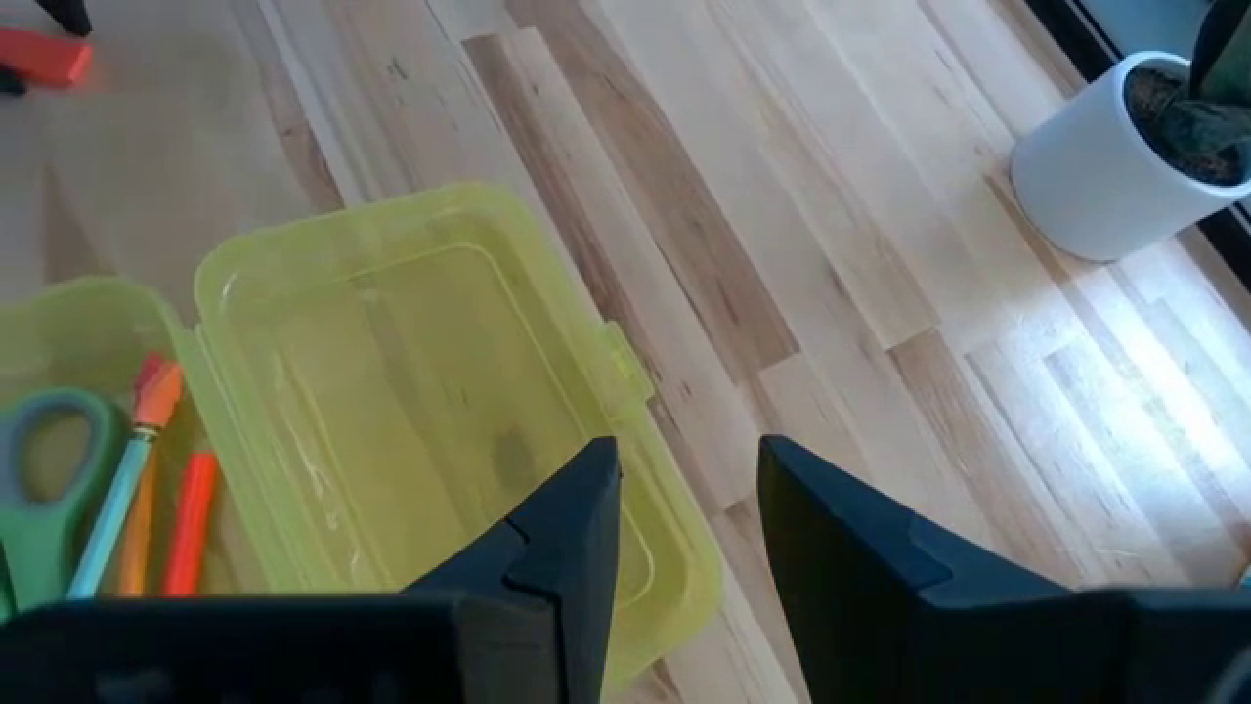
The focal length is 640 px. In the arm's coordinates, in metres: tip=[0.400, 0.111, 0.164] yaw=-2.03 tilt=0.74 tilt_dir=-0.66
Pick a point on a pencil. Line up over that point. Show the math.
Pencil: pixel (143, 423)
Going straight down, the gripper lands at: (592, 542)
Gap right in the image ≈ -0.173 m
Gap up in the image ≈ 0.038 m
Image right, in the arm's axes = (cos(yaw), sin(yaw)) = (cos(-2.03), sin(-2.03)) = (-0.443, -0.896)
Image up, in the arm's axes = (-sin(yaw), cos(yaw)) = (0.896, -0.443)
Move = gap right × image right + gap up × image up = -0.173 × (-0.443, -0.896) + 0.038 × (0.896, -0.443) = (0.111, 0.138) m
Target = tip + move = (0.400, 0.111) + (0.111, 0.138) = (0.511, 0.249) m
Distance to move = √(0.111² + 0.138²) = 0.177 m
Lined up already (within 0.02 m)? 0.177 ≥ 0.02, so no
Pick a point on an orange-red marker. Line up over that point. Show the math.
Orange-red marker: pixel (190, 519)
Going straight down, the gripper lands at: (592, 542)
Gap right in the image ≈ -0.151 m
Gap up in the image ≈ 0.003 m
Image right, in the arm's axes = (cos(yaw), sin(yaw)) = (cos(-2.03), sin(-2.03)) = (-0.443, -0.896)
Image up, in the arm's axes = (-sin(yaw), cos(yaw)) = (0.896, -0.443)
Move = gap right × image right + gap up × image up = -0.151 × (-0.443, -0.896) + 0.003 × (0.896, -0.443) = (0.070, 0.134) m
Target = tip + move = (0.400, 0.111) + (0.070, 0.134) = (0.470, 0.245) m
Distance to move = √(0.070² + 0.134²) = 0.151 m
Lined up already (within 0.02 m)? 0.151 ≥ 0.02, so no
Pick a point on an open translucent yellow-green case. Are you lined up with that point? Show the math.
Open translucent yellow-green case: pixel (432, 392)
Going straight down, the gripper lands at: (592, 542)
Gap right in the image ≈ -0.073 m
Gap up in the image ≈ 0.062 m
Image right, in the arm's axes = (cos(yaw), sin(yaw)) = (cos(-2.03), sin(-2.03)) = (-0.443, -0.896)
Image up, in the arm's axes = (-sin(yaw), cos(yaw)) = (0.896, -0.443)
Move = gap right × image right + gap up × image up = -0.073 × (-0.443, -0.896) + 0.062 × (0.896, -0.443) = (0.088, 0.038) m
Target = tip + move = (0.400, 0.111) + (0.088, 0.038) = (0.488, 0.149) m
Distance to move = √(0.088² + 0.038²) = 0.096 m
Lined up (within 0.02 m)? 0.096 ≥ 0.02, so no
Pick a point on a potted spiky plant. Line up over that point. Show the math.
Potted spiky plant: pixel (1122, 159)
Going straight down, the gripper lands at: (592, 542)
Gap right in the image ≈ 0.276 m
Gap up in the image ≈ 0.198 m
Image right, in the arm's axes = (cos(yaw), sin(yaw)) = (cos(-2.03), sin(-2.03)) = (-0.443, -0.896)
Image up, in the arm's axes = (-sin(yaw), cos(yaw)) = (0.896, -0.443)
Move = gap right × image right + gap up × image up = 0.276 × (-0.443, -0.896) + 0.198 × (0.896, -0.443) = (0.055, -0.335) m
Target = tip + move = (0.400, 0.111) + (0.055, -0.335) = (0.455, -0.224) m
Distance to move = √(0.055² + (-0.335)²) = 0.339 m
Lined up already (within 0.02 m)? 0.339 ≥ 0.02, so no
